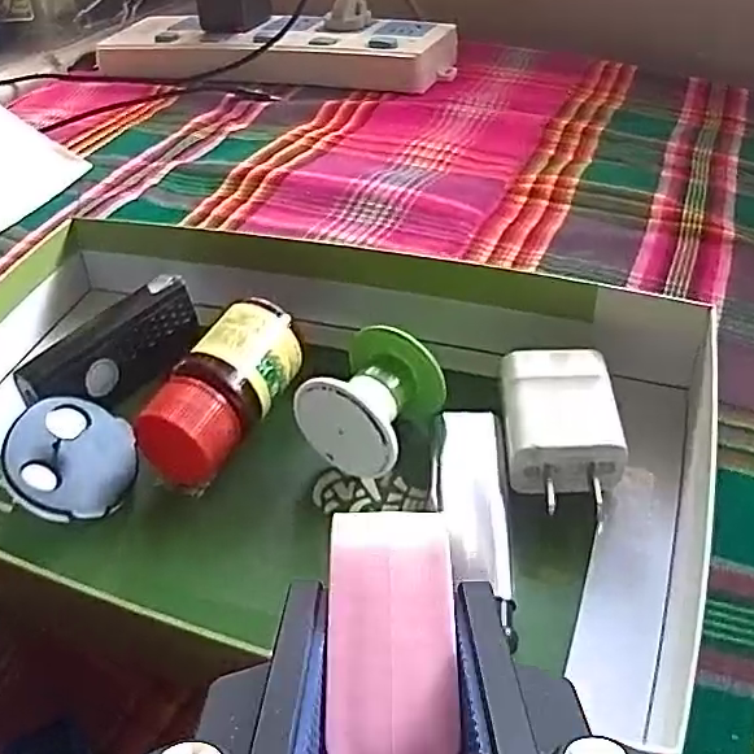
Question: What is the camera-frame offset (left/right, up/down, forward/back) of the power strip at <165, 47> relative to the shallow green-lined box at <173, 587>?
(A) 92 mm right, then 297 mm down, then 291 mm forward
(B) 92 mm left, then 297 mm up, then 291 mm forward
(C) 92 mm right, then 297 mm up, then 291 mm forward
(D) 92 mm left, then 297 mm down, then 291 mm forward
Answer: (B) 92 mm left, then 297 mm up, then 291 mm forward

Question: Would you say the red cap at <187, 428> is narrower than 50 mm?
(A) Yes
(B) No
Answer: (A) Yes

Question: In the camera image, is the shallow green-lined box at <173, 587> up or down from the red cap at <187, 428>?
(A) down
(B) up
Answer: (A) down

Question: From the camera's point of view, does the power strip need to move closer or farther to get to the red cap at <187, 428>?
(A) farther
(B) closer
Answer: (B) closer

